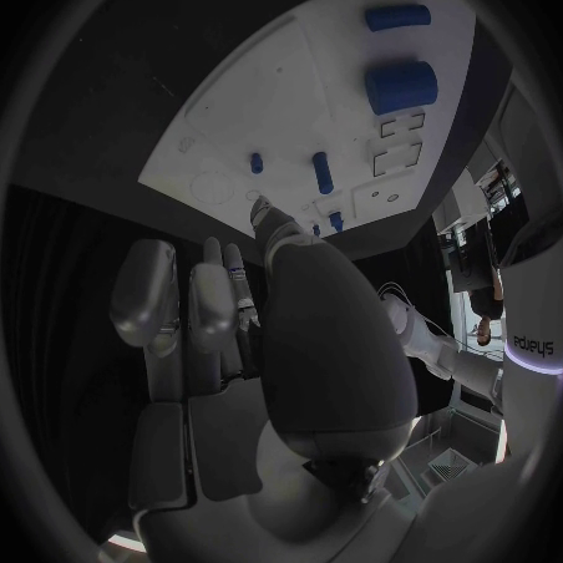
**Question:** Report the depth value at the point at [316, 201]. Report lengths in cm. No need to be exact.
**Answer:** Approximately 27 cm.

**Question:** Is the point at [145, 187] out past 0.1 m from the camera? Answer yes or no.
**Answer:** yes

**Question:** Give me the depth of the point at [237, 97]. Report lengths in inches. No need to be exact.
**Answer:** It's roughly 4 in from the lens.

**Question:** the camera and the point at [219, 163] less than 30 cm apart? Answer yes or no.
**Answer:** yes

